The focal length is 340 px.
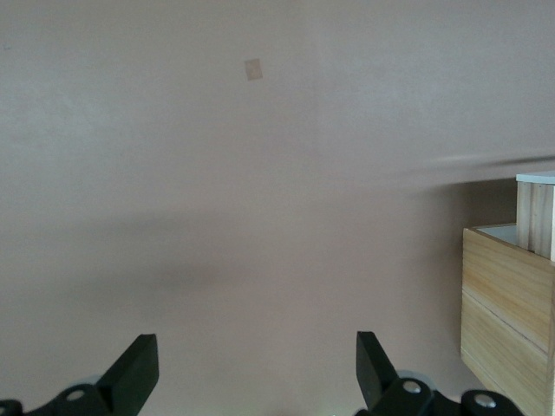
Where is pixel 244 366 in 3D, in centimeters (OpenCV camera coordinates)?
(-6.6, 28.9, 62.5)

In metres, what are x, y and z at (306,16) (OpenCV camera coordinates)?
(0.040, -0.296, 0.507)

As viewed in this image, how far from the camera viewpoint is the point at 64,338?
0.608 m

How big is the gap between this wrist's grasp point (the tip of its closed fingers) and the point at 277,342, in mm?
487

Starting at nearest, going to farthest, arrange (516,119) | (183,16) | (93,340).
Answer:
(183,16) < (516,119) < (93,340)

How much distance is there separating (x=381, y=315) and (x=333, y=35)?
481 millimetres

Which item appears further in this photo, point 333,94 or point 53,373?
point 53,373

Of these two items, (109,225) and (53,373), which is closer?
(109,225)

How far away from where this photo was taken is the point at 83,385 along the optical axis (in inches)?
4.33

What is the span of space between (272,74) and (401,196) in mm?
290

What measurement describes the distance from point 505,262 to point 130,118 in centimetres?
60.5

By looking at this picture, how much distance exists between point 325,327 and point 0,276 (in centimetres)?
58.1

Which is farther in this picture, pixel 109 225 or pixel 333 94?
pixel 109 225

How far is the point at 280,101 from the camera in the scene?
532mm

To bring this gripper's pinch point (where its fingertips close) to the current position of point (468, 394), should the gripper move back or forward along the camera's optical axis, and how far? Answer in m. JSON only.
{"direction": "back", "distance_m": 0.066}

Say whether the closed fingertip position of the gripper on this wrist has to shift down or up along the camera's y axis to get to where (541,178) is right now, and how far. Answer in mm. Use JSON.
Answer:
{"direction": "up", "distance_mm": 104}

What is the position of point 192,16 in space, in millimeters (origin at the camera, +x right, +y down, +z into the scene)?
(-134, -297, 505)

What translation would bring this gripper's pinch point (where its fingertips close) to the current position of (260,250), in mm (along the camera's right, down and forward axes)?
(-23, 5, 416)

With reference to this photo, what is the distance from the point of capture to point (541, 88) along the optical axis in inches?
20.95

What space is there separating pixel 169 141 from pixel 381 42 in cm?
36.9

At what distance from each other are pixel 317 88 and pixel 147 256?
40.0 cm

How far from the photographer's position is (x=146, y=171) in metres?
0.550

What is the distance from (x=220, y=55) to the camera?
0.517 metres

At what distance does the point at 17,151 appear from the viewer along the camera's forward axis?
540mm

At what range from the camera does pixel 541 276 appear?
1.346ft

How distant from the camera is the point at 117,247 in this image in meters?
0.575

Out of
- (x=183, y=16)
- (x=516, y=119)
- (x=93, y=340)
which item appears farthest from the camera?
(x=93, y=340)
